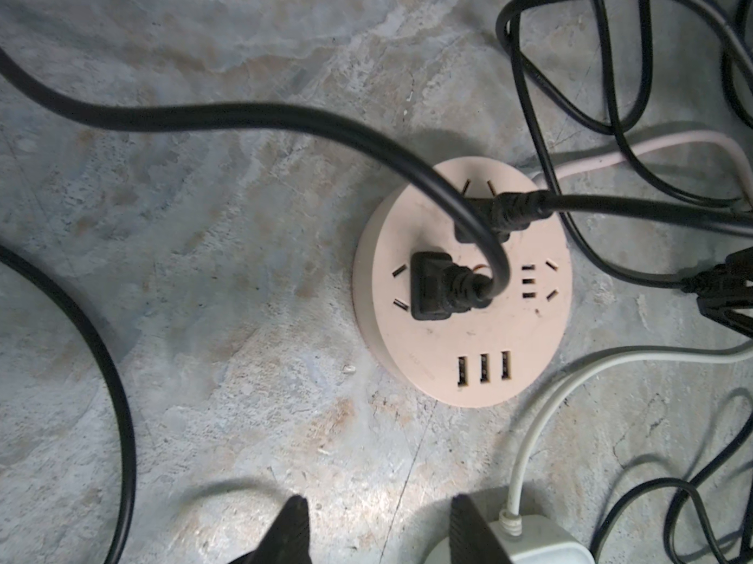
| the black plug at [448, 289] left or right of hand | right |
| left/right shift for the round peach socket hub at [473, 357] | 0.044 m to the right |
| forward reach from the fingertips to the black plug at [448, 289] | 0.059 m |
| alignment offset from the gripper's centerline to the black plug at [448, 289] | 0.026 m to the right, 0.031 m up |
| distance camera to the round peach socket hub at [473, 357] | 0.168 m |
